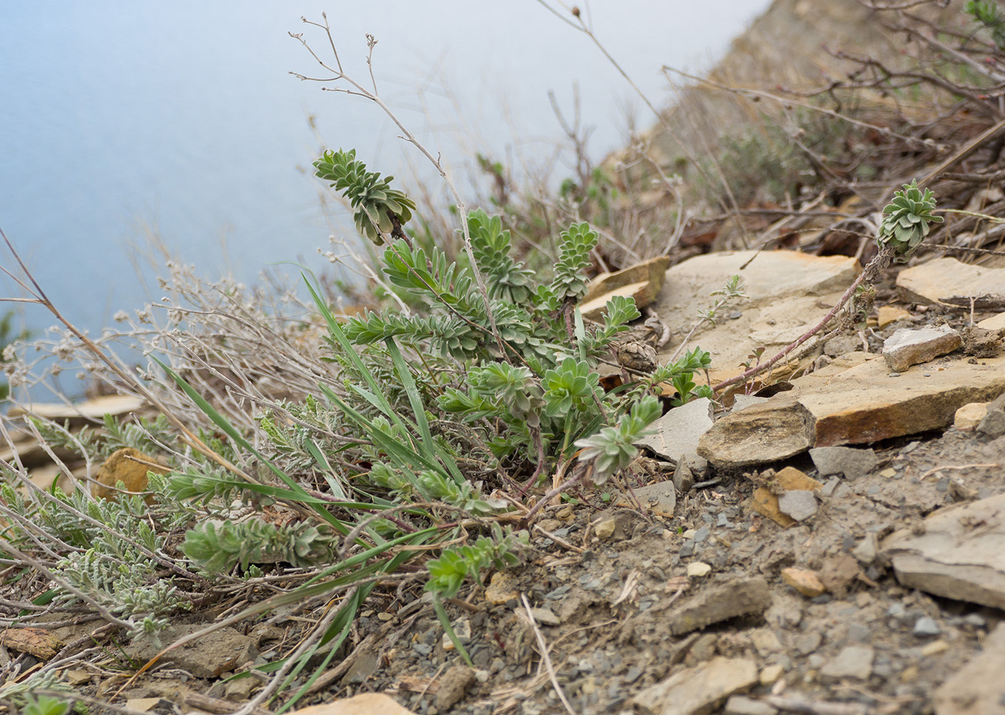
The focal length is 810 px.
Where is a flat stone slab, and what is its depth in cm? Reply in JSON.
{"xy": [766, 306], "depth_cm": 57.9}
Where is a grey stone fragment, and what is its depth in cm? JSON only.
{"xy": [201, 651], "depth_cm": 39.3}
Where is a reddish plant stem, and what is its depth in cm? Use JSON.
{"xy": [822, 323], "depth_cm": 46.2}
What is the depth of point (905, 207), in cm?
42.6
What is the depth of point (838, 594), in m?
0.31
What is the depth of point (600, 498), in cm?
40.4
